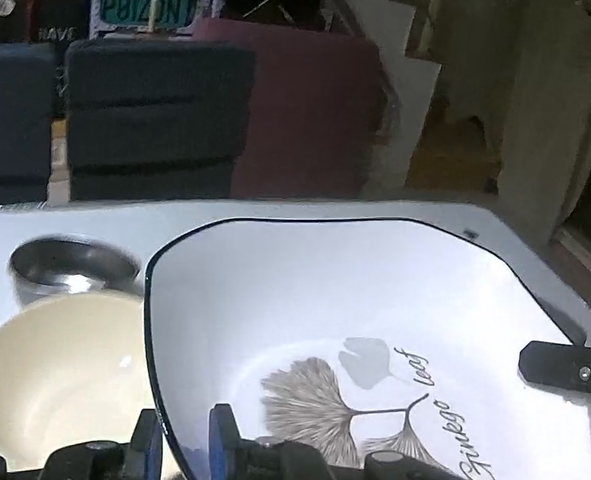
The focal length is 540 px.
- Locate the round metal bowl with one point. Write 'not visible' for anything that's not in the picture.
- column 73, row 272
